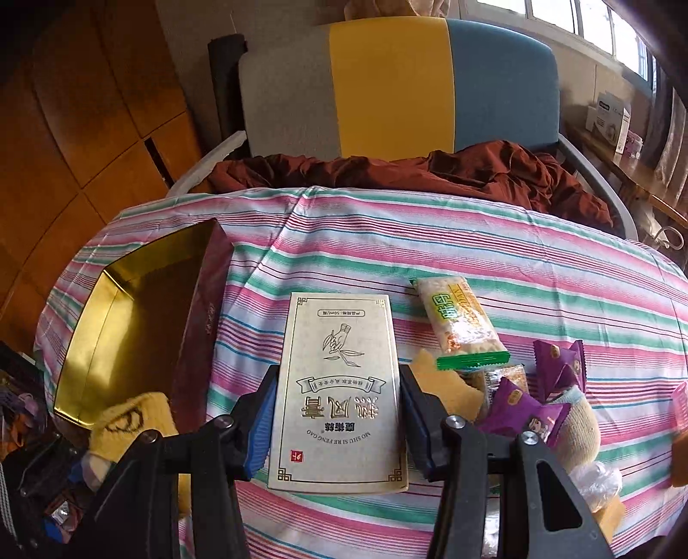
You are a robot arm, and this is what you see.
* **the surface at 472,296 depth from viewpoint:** 21.7 cm
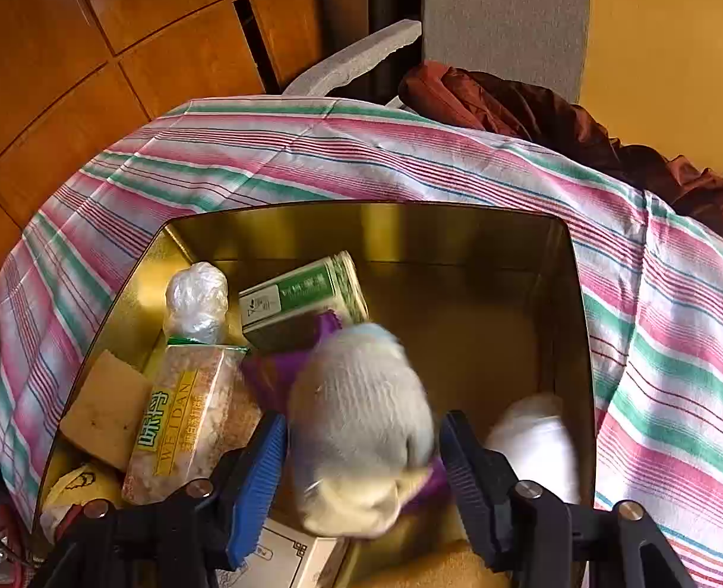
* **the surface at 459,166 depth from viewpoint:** 28.8 cm
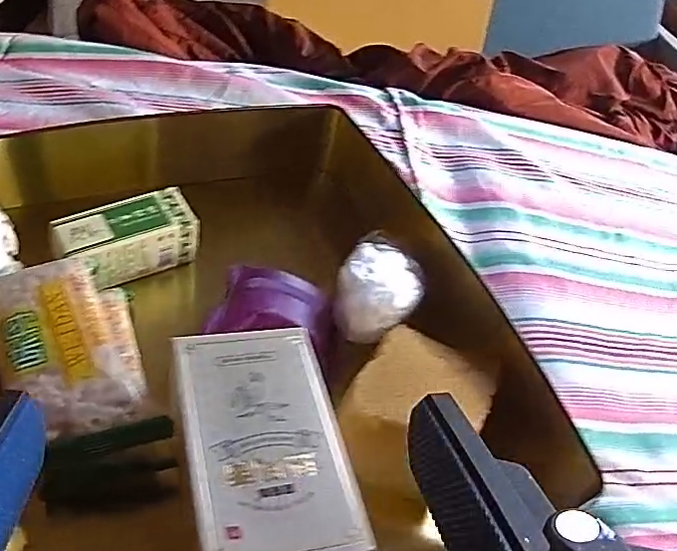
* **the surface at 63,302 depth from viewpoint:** 23.2 cm
